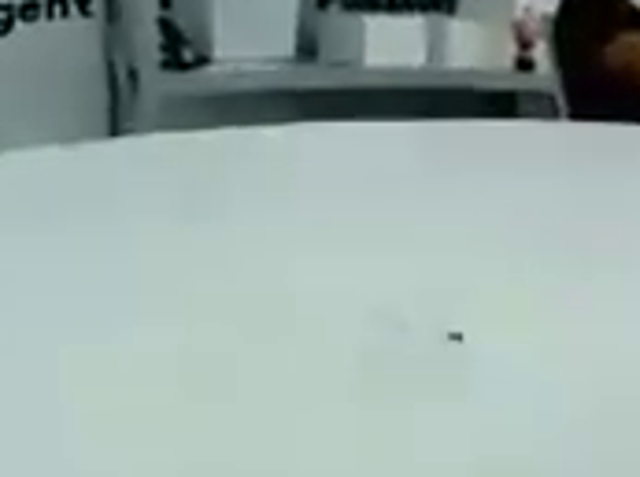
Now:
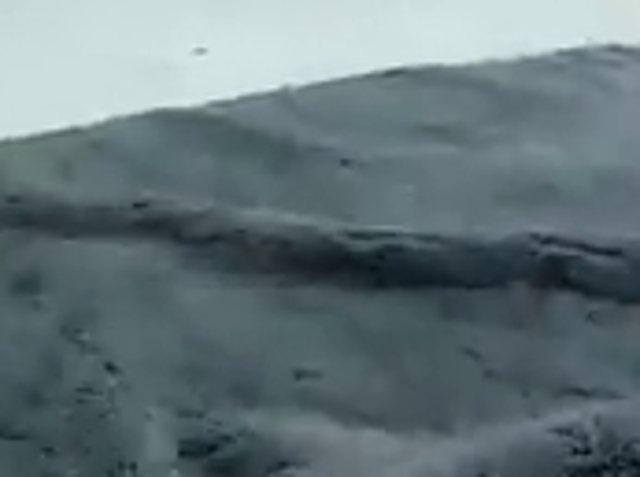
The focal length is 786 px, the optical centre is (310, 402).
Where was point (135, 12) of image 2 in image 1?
[351, 238]
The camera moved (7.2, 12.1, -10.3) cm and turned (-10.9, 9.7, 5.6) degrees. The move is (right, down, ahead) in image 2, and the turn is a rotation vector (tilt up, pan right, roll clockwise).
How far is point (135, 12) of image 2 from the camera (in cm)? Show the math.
Match in image 1: (351, 238)
Lens distortion: too large to triangulate
Depth ≈ 57.5 cm
